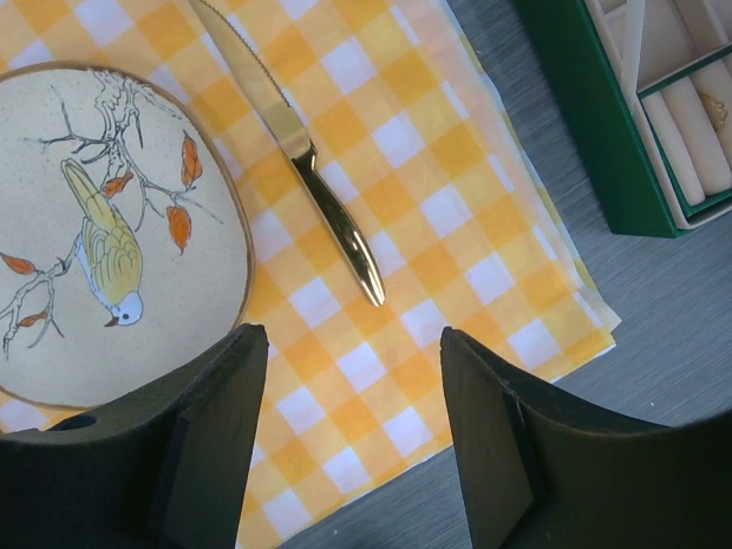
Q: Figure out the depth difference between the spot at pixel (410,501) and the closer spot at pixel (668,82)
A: 3.4 inches.
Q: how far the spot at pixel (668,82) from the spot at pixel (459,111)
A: 4.2 inches.
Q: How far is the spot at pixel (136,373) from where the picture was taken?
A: 11.3 inches.
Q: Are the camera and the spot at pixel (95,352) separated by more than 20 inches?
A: No.
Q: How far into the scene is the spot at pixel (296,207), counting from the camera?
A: 11.3 inches.
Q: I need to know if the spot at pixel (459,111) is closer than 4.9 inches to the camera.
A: No.
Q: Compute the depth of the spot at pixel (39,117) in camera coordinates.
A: 10.3 inches.
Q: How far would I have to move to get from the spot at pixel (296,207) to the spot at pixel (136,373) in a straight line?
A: 5.7 inches.
